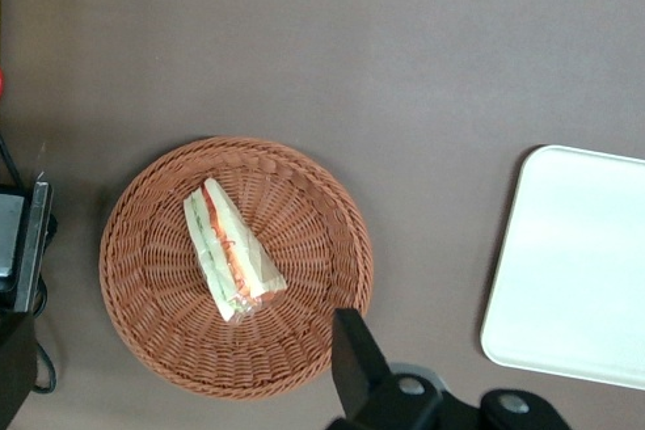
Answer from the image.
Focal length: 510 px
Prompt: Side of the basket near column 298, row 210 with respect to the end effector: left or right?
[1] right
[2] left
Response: [1]

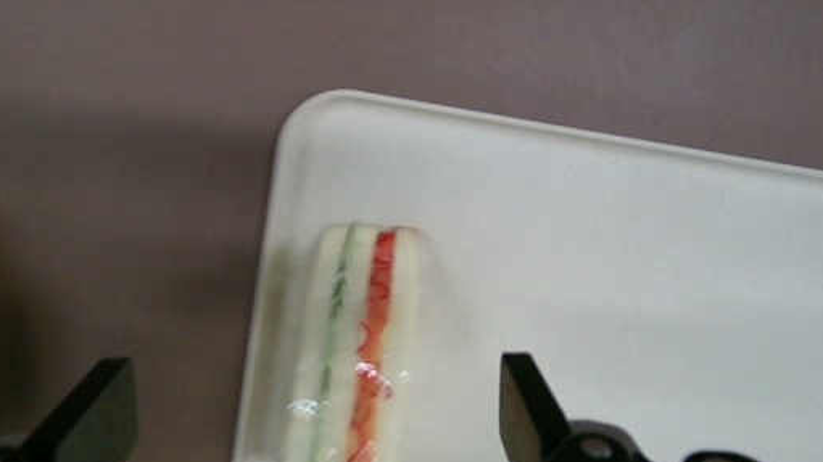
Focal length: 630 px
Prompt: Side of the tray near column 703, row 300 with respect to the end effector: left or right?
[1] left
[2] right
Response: [2]

